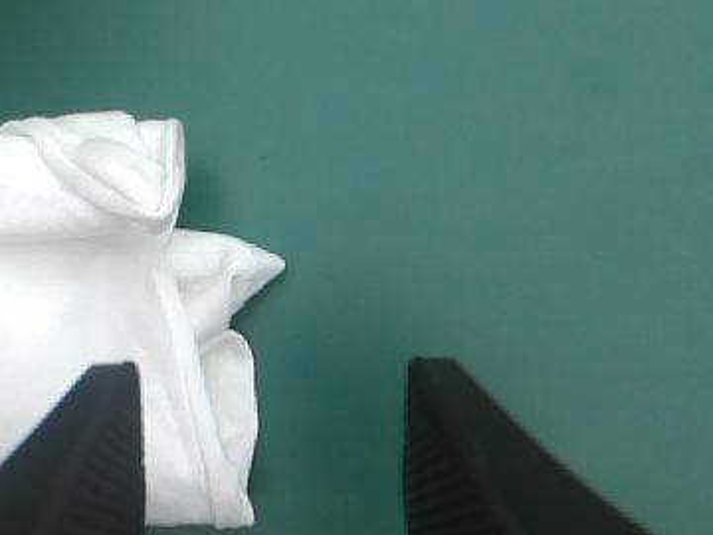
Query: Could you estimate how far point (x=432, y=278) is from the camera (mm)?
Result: 310
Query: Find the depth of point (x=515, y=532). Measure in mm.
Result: 84
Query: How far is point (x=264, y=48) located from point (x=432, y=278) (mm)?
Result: 92
